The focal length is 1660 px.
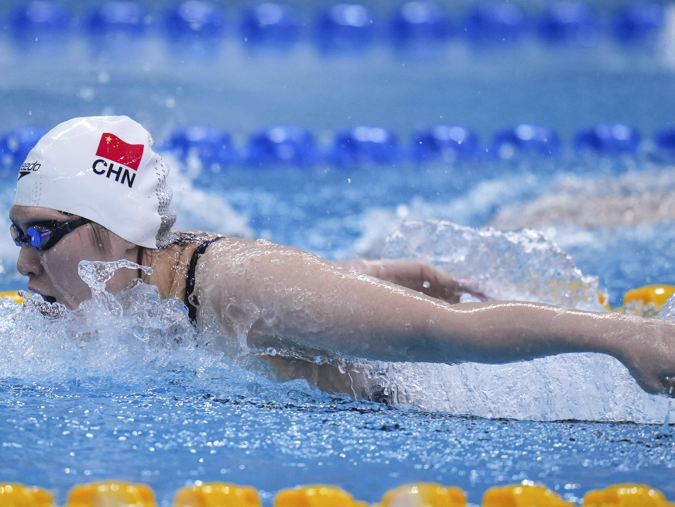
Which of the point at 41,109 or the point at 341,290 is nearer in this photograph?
the point at 341,290

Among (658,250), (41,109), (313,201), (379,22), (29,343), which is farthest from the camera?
(379,22)

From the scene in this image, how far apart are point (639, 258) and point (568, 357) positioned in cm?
361

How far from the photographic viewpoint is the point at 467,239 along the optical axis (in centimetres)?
626

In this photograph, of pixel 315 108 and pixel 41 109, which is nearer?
pixel 41 109

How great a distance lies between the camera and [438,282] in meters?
5.34

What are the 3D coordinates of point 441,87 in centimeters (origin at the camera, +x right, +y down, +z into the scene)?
(98, -156, 1559)

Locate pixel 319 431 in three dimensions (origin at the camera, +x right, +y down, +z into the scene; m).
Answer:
(-0.04, 0.40, 3.74)

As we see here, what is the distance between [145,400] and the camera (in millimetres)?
3978

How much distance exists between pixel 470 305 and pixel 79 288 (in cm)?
98

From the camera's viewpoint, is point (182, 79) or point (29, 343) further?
point (182, 79)

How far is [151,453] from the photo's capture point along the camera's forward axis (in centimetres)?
347

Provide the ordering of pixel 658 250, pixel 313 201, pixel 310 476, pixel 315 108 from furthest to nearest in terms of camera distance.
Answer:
pixel 315 108, pixel 313 201, pixel 658 250, pixel 310 476

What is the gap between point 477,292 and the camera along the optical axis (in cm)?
549

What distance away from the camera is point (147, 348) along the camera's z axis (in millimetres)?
4246

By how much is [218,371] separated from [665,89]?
12.5 meters

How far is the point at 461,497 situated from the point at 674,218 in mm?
5754

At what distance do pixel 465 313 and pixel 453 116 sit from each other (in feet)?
35.2

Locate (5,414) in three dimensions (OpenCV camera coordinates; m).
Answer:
(-0.75, 0.36, 3.75)

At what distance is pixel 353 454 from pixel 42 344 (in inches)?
44.0

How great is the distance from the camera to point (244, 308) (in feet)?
12.2

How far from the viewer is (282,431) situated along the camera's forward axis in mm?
3713

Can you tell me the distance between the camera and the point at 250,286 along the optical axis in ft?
12.1
